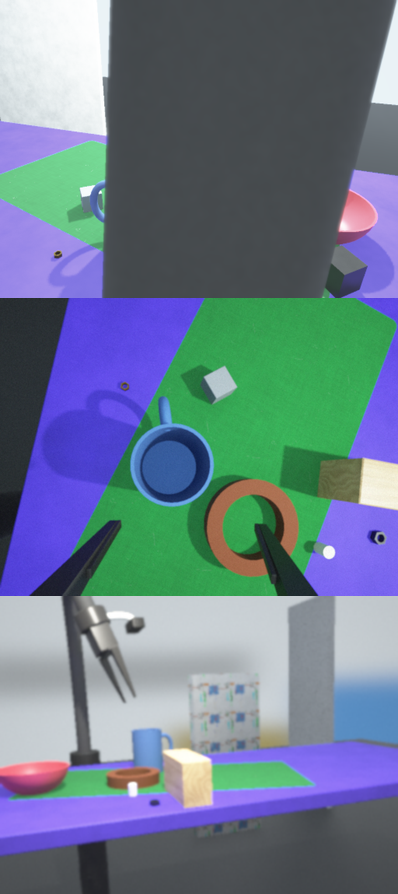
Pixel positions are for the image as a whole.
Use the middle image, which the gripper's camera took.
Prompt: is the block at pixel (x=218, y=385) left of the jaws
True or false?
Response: false

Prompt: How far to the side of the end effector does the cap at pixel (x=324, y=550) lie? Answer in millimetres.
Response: right 156 mm

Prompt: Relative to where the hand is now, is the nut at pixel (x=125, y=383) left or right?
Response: left

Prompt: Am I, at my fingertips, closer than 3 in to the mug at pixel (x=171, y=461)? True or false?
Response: false

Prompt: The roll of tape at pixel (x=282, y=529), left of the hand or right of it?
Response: right

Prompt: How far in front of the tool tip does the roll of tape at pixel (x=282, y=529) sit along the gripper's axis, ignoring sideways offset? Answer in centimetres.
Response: 15.3 cm

